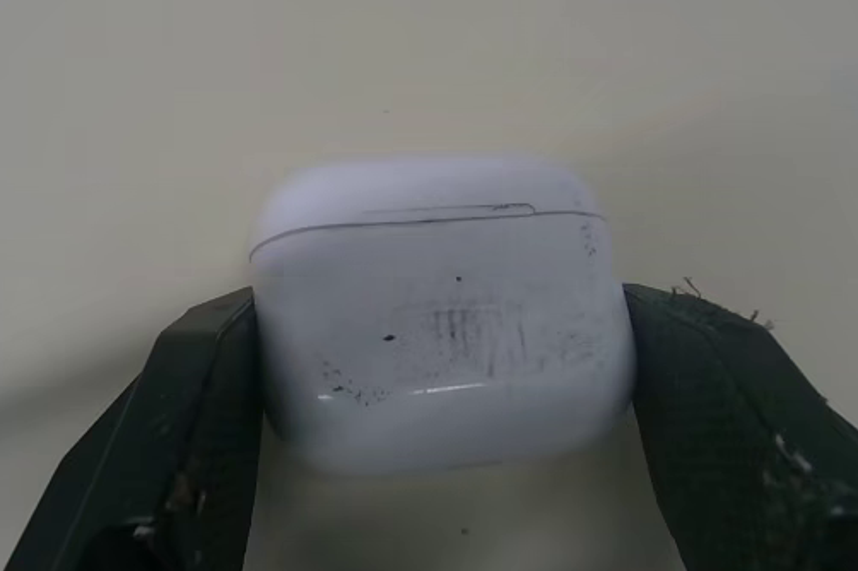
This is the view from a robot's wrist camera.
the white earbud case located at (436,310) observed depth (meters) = 0.085
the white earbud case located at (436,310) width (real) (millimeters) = 49
